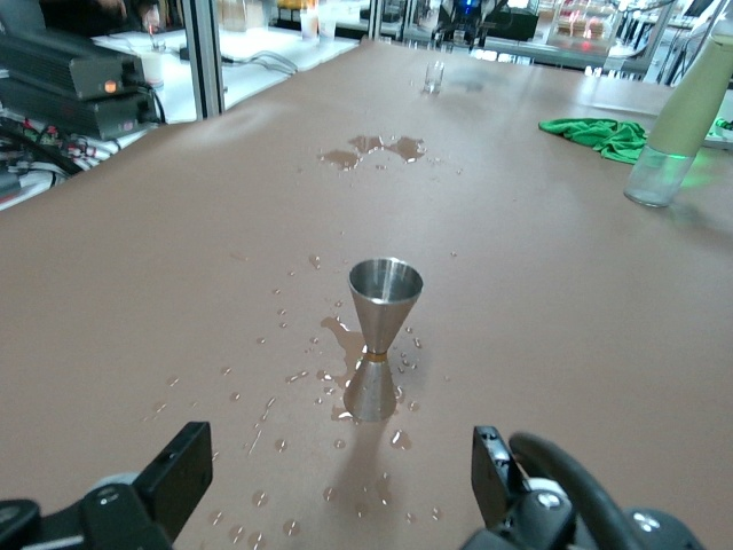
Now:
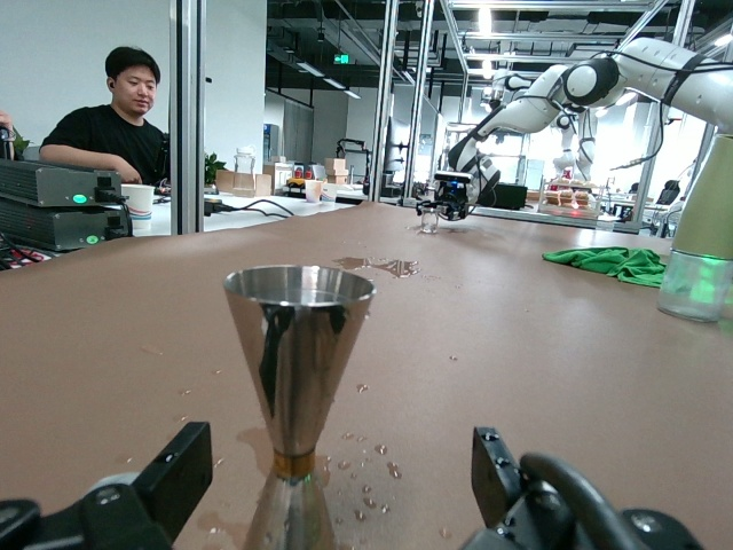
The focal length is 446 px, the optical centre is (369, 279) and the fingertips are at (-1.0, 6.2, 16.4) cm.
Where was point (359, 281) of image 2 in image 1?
[415, 277]
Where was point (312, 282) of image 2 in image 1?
[391, 279]
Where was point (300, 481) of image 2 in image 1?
[380, 363]
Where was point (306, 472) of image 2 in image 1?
[383, 360]
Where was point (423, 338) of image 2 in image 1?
[429, 236]
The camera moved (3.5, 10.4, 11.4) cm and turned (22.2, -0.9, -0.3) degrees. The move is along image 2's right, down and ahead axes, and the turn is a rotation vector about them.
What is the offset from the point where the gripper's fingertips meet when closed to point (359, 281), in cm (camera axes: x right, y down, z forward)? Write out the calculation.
In image 1: (415, 277)
Lens distortion: small
Corrected for the turn = (415, 277) rotated by (-22.2, 0.9, 0.3) degrees = (426, 459)
Parallax in y = 459 − 281 = 178 px
Pixels from centre = 459 − 279 = 180 px
Depth = (focal length × move down − pixels from centre × move ahead) / parallax = (446 × 10.4 − 180 × 11.4) / 178 = (4638.4 − 2052) / 178 = 2586.4 / 178 = 14.5 cm
Right of the camera = (x − centre x) × depth / focal length = (359 − 369) × 14.5 / 446 = -0.3 cm
Down from the camera = (y − centre y) × depth / focal length = (281 − 279) × 14.5 / 446 = 0.1 cm
From the fingertips = (right, down, depth) − fingertips = (-0.3, 0.1, 14.5) − (-1.0, 6.2, 16.4) = (0.7, -6.1, -1.9) cm
Between the fingers? no
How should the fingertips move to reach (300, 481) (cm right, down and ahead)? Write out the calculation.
In image 1: (380, 363)
Lens distortion: small
Corrected for the turn = (380, 363) rotated by (-22.2, 0.9, 0.3) degrees = (389, 567)
Parallax in x = 389 − 300 = 89 px
Pixels from centre = 389 − 369 = 20 px
Depth = (focal length × move right − pixels from centre × move ahead) / parallax = (446 × 3.5 − 20 × 11.4) / 89 = (1561 − 228) / 89 = 1333 / 89 = 15.0 cm
Right of the camera = (x − centre x) × depth / focal length = (300 − 369) × 15.0 / 446 = -2.3 cm
Down from the camera = (y − centre y) × depth / focal length = (481 − 279) × 15.0 / 446 = 6.8 cm
From the fingertips = (right, down, depth) − fingertips = (-2.3, 6.8, 15.0) − (-1.0, 6.2, 16.4) = (-1.3, 0.6, -1.4) cm
Between the fingers? yes
